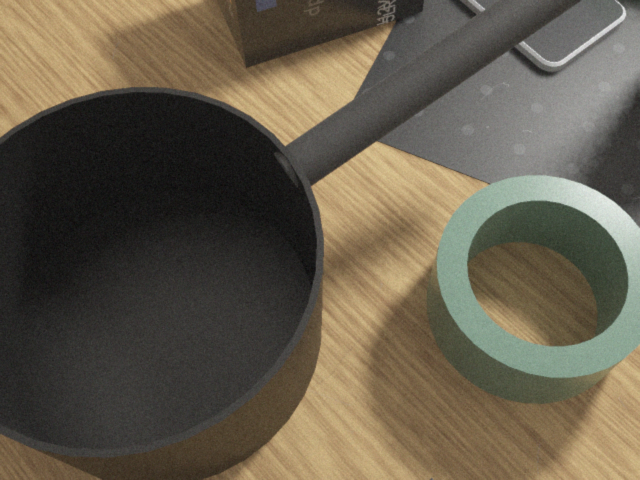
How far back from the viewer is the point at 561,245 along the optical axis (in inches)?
16.32

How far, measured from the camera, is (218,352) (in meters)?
0.397

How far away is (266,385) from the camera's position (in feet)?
0.980

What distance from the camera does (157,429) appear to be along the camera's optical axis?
0.381 meters

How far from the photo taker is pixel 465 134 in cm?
45.6

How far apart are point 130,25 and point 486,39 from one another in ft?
0.836

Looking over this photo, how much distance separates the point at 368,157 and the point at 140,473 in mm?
220

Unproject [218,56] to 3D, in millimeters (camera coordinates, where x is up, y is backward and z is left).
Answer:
(116, -487, 64)

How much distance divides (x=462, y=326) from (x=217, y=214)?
6.13 inches

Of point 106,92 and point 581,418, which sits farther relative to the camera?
point 581,418

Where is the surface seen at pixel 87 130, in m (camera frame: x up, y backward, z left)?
(0.054, -0.375, 0.114)

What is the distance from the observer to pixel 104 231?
1.409ft

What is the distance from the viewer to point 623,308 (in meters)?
0.357

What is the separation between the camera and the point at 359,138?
345 millimetres

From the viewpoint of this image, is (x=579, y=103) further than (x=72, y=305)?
Yes

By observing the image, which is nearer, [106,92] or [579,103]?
[106,92]

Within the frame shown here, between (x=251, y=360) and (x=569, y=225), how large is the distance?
17.8 cm

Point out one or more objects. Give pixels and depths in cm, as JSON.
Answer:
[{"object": "pot", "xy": [184, 261], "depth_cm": 42.0}]
